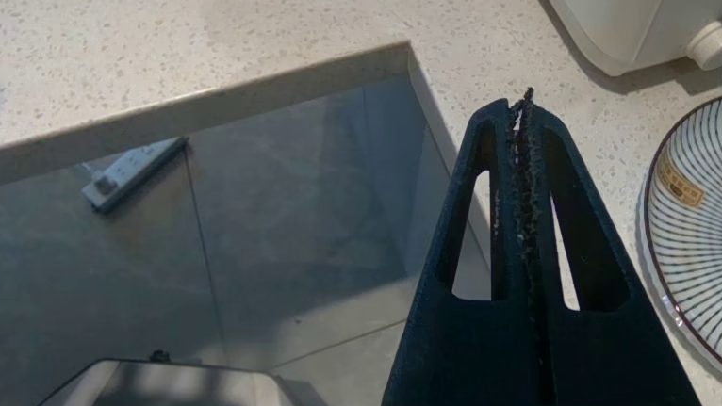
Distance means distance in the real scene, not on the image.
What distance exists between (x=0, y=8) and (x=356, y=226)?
2.829ft

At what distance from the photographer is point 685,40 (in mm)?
317

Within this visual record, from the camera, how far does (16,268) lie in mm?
1238

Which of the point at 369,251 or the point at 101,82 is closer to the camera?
the point at 101,82

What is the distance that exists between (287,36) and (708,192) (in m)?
0.283

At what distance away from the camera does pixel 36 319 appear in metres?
1.197

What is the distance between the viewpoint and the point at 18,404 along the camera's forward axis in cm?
114.7

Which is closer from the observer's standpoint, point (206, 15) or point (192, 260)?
point (206, 15)

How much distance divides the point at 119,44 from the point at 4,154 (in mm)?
92

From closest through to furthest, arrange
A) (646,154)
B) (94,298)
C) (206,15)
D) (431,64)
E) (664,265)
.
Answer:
(664,265) → (646,154) → (431,64) → (206,15) → (94,298)

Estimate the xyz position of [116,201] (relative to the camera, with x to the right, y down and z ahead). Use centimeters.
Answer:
(-47.2, -0.8, 126.6)

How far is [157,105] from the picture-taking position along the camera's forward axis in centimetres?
38.3

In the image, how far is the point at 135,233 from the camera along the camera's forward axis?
1248 millimetres

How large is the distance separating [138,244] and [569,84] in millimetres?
1040

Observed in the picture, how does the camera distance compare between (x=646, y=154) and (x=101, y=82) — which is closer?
(x=646, y=154)

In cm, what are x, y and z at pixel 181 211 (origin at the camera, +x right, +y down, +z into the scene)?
(-34.7, 1.2, 125.9)

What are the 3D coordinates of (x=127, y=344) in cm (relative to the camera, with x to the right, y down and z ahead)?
(-40.8, 24.7, 116.9)

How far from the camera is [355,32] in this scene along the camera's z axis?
39.5cm

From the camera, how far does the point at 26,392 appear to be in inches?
45.38

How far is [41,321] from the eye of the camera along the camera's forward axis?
1.195 m

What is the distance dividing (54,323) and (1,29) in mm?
903

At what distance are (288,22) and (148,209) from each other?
3.104 feet

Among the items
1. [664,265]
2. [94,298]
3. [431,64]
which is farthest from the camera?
[94,298]
